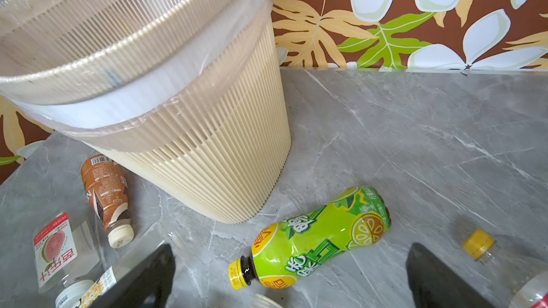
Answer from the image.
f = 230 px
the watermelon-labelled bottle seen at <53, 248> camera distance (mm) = 345
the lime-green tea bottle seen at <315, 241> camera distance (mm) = 272
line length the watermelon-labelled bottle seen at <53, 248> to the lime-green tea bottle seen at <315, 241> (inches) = 16
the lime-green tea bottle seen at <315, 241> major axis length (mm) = 206
